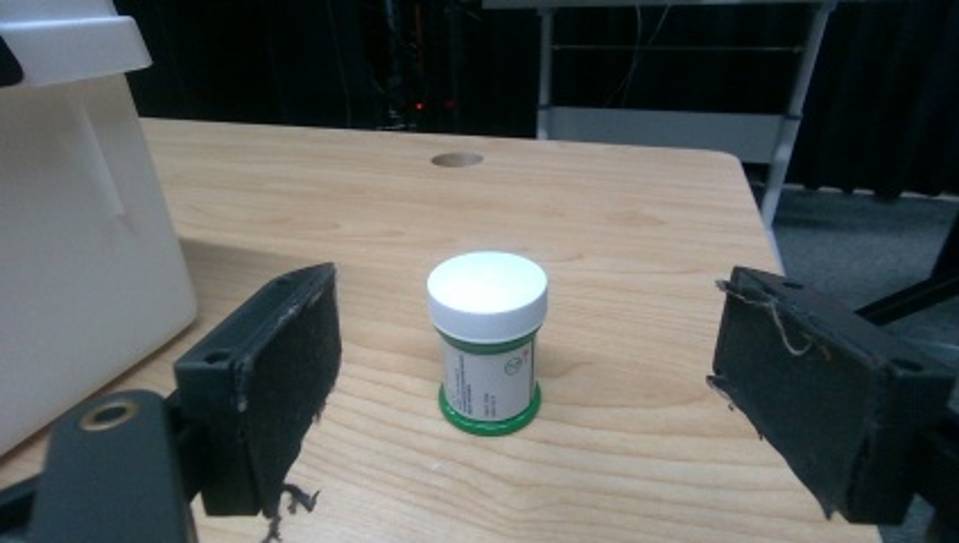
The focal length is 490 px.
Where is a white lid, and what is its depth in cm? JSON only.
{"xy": [485, 286], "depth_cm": 16.3}
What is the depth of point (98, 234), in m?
0.189
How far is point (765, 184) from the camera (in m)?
1.421
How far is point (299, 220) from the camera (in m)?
0.354
